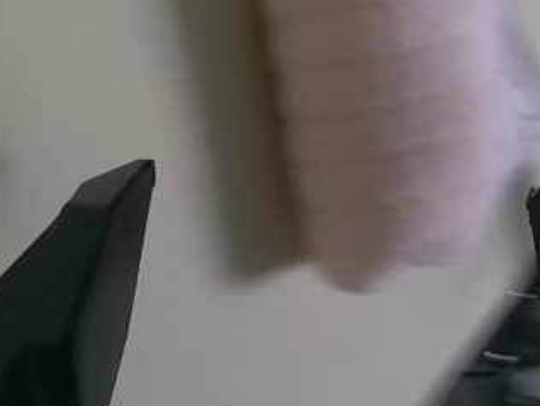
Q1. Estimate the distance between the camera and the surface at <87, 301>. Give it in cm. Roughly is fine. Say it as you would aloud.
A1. nine centimetres

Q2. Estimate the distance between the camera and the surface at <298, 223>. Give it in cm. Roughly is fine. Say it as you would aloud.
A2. twenty-three centimetres

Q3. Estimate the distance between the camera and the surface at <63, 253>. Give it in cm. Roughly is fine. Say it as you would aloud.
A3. nine centimetres

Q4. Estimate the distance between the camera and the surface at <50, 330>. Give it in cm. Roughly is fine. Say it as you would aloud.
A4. eight centimetres

